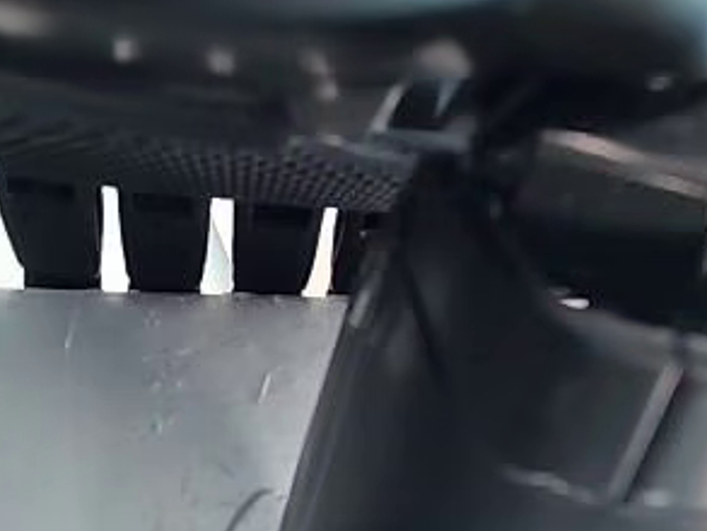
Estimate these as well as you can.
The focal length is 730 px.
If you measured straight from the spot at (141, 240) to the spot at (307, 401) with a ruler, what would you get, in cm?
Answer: Looks like 3.8 centimeters.
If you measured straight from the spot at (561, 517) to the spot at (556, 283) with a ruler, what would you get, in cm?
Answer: Looks like 1.8 centimeters.
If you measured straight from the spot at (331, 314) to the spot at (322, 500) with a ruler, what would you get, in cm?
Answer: Looks like 5.2 centimeters.
